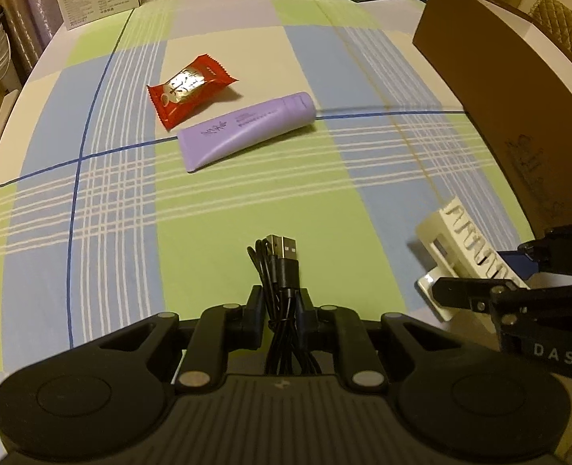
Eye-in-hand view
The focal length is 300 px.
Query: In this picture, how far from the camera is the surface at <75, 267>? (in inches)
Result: 6.5 in
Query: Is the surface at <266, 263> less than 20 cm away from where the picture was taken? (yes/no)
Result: yes
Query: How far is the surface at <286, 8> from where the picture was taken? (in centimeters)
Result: 32.6 cm
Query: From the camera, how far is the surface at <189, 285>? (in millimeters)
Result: 170 mm
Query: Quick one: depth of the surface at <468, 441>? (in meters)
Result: 0.038 m
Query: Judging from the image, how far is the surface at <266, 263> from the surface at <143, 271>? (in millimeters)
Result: 83 mm
